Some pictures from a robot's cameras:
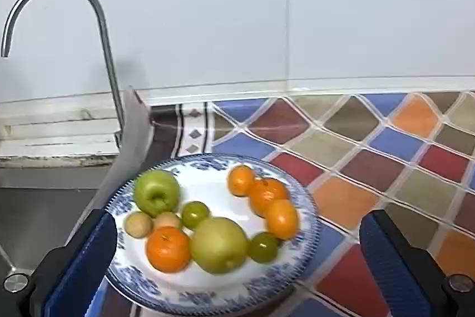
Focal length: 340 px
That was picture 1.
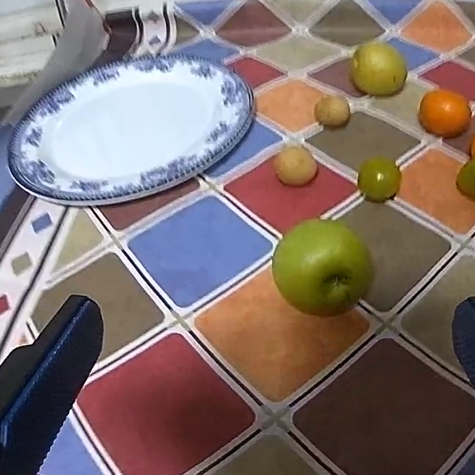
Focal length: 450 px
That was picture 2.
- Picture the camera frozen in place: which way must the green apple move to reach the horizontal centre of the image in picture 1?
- right
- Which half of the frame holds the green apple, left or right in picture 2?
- right
